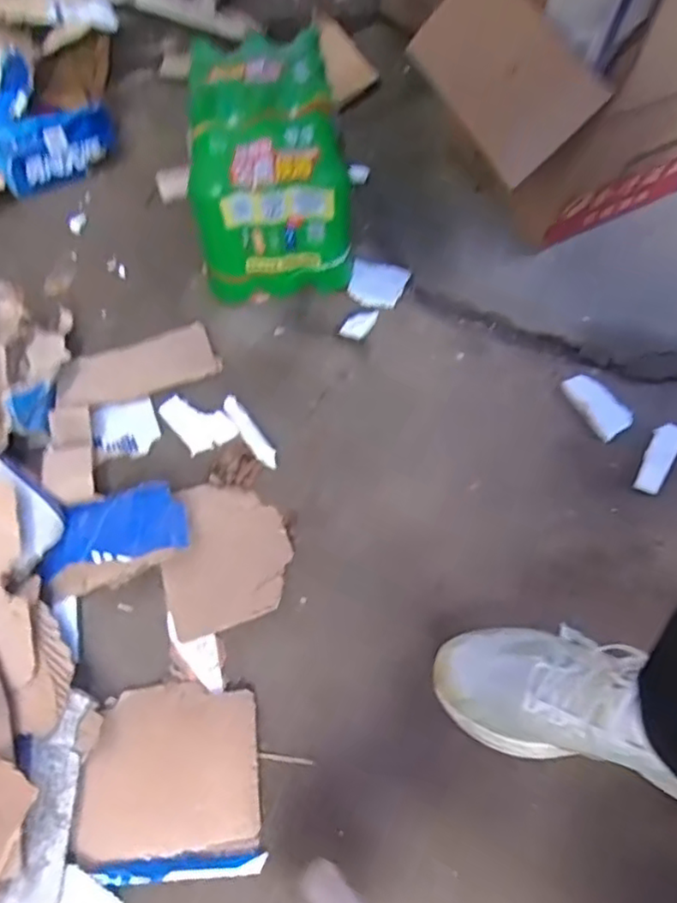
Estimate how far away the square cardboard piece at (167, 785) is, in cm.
55.9
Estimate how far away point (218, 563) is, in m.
0.647
